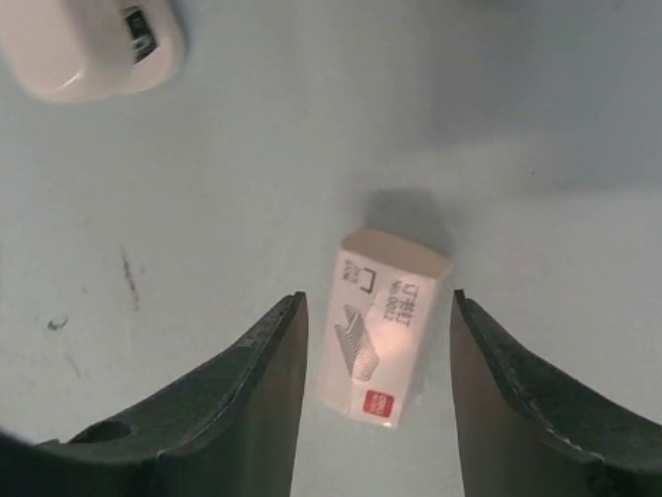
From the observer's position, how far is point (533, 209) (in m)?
0.17

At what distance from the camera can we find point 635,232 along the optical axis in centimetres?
15.6

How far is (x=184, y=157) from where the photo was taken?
0.662ft

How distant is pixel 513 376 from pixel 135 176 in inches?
6.18

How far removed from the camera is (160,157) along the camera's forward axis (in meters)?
0.21

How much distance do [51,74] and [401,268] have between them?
102mm

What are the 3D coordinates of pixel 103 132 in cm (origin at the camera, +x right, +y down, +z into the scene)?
(-7.4, -3.8, 21.0)

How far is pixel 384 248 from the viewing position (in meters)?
0.18

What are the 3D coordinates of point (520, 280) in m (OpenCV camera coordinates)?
(0.054, 0.009, 0.174)

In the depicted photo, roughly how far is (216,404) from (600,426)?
0.160ft

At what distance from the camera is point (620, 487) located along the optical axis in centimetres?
4.3

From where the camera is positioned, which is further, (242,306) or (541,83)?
(242,306)

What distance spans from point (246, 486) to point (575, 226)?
4.59 inches

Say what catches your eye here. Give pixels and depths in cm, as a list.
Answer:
- small printed box [384,325]: 17.5 cm

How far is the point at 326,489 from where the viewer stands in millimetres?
232

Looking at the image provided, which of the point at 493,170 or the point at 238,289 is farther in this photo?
the point at 238,289

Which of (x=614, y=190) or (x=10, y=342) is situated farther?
(x=10, y=342)

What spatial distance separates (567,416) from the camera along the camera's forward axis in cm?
7.7
